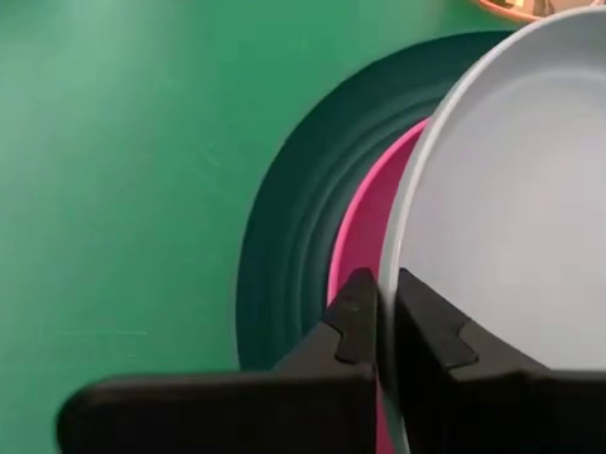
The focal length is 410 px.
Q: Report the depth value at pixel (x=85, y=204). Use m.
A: 0.198 meters
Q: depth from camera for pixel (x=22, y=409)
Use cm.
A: 16.8 centimeters
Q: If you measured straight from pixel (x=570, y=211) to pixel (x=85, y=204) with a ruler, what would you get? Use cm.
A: 20.3 centimeters
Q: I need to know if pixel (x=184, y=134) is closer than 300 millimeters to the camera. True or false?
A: True
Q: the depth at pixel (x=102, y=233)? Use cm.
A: 19.2 centimeters
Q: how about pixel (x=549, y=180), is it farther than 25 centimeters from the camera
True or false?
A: False
